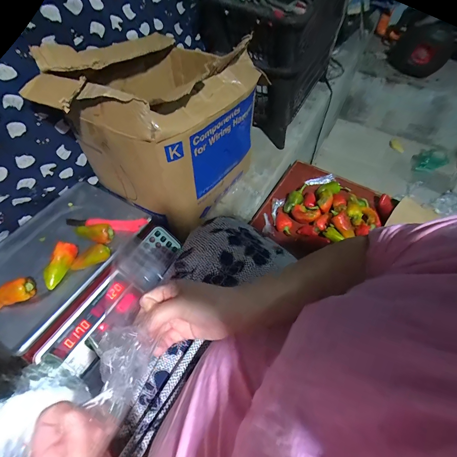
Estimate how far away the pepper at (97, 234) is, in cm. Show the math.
Endpoints: (75, 231), (114, 231)
Physical size ≈ 7.9 cm
Size in pixels = 114 − 75 = 39 px
Focal length ≈ 280 px
Distance = focal length × physical size / size in pixels = 280 × 7.9 / 39 = 56.7 cm
